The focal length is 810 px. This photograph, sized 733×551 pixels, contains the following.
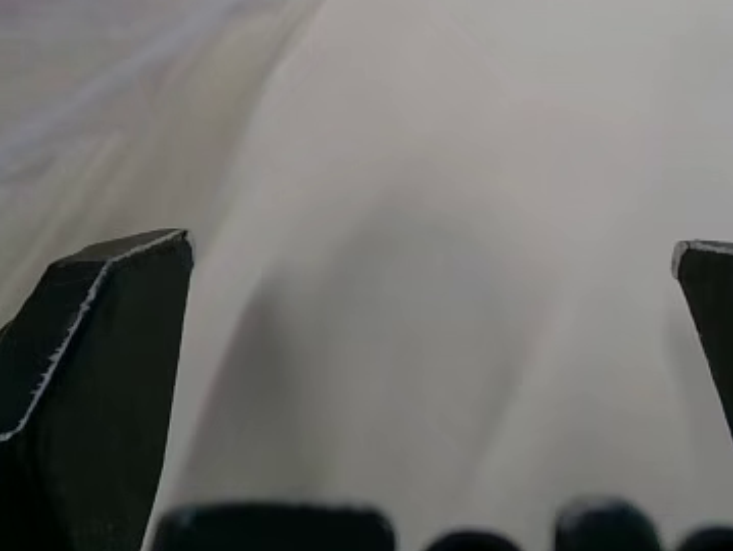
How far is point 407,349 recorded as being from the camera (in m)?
0.126

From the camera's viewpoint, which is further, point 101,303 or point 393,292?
point 393,292

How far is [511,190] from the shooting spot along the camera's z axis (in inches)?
5.70

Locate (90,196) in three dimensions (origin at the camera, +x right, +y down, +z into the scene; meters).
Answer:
(-0.046, -0.013, 0.134)

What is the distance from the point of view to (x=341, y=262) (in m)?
0.133

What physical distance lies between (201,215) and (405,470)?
0.053 m

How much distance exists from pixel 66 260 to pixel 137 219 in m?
0.056

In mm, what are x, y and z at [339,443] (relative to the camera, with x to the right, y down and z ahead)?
(-4, 24, 117)

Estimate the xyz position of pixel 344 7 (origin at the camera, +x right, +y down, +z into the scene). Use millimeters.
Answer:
(-5, -57, 167)

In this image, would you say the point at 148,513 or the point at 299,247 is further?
the point at 299,247

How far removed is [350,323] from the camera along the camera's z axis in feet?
0.416

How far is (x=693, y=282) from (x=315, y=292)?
0.185ft

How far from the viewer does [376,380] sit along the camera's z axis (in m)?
0.122

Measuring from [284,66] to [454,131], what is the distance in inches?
1.39

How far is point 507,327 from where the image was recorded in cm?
12.9

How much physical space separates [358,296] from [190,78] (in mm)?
55

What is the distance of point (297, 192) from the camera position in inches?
5.47

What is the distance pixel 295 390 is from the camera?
0.120 meters

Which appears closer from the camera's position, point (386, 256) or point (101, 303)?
point (101, 303)

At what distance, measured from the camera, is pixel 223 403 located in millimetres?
118
